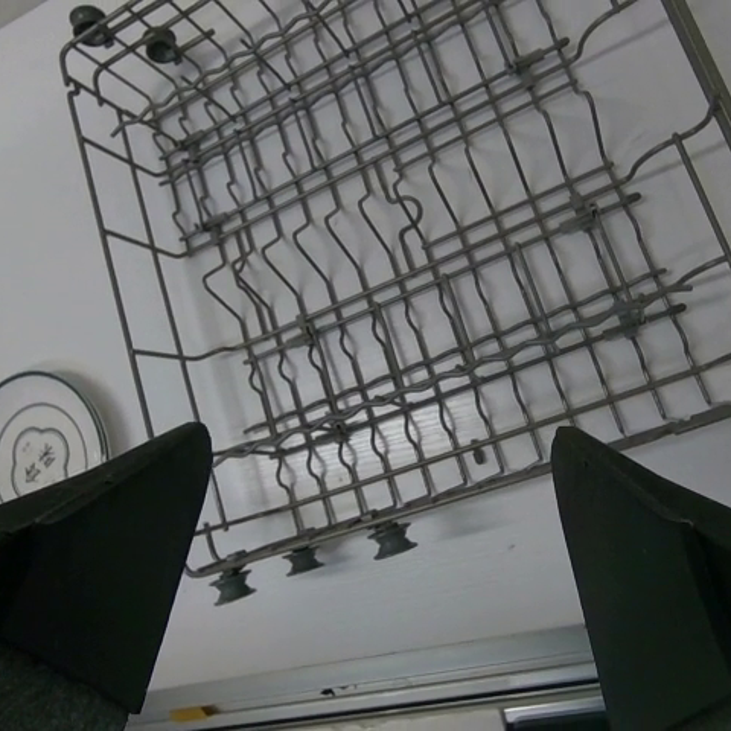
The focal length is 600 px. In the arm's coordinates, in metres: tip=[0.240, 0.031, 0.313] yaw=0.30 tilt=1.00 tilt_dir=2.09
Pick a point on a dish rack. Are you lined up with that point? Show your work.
Dish rack: at (413, 236)
Going straight down, the gripper lands at: (532, 426)
Offset right in the image: about -0.088 m
Offset up in the image: about 0.146 m
Image right, in the arm's axes = (cos(yaw), sin(yaw)) = (cos(0.30), sin(0.30)) = (0.955, 0.296)
Image up, in the arm's axes = (-sin(yaw), cos(yaw)) = (-0.296, 0.955)
Move = offset right * image right + offset up * image up = -0.088 * (0.955, 0.296) + 0.146 * (-0.296, 0.955) = (-0.127, 0.113) m
Goal = tip + move = (0.240, 0.031) + (-0.127, 0.113) = (0.113, 0.144) m
Length of the move = sqrt((-0.127)^2 + 0.113^2) = 0.170 m
Lined up (within 0.02 m)? 0.170 >= 0.02, so no
